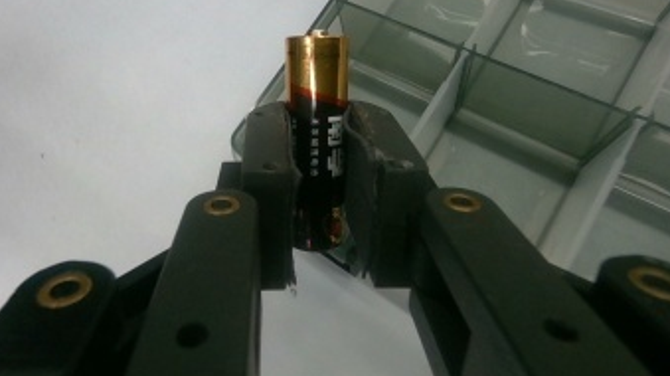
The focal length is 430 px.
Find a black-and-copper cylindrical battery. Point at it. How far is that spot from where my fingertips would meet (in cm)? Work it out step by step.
Where the fingertips would meet: at (317, 173), depth ≈ 11.2 cm
Black-and-copper cylindrical battery: at (317, 50), depth ≈ 8.5 cm
Forward = object depth - fingertip depth = 8.5 - 11.2 = -2.7 cm
Right of the fingertips ≈ -0.2 cm
Down from the fingertips ≈ -2.6 cm
Straight-line distance = sqrt(forward^2 + right^2 + down^2) = sqrt((-2.7)^2 + (-0.2)^2 + (-2.6)^2) = 3.8 cm
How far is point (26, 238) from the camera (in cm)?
19.7
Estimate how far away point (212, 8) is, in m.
0.22
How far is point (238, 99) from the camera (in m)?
0.20
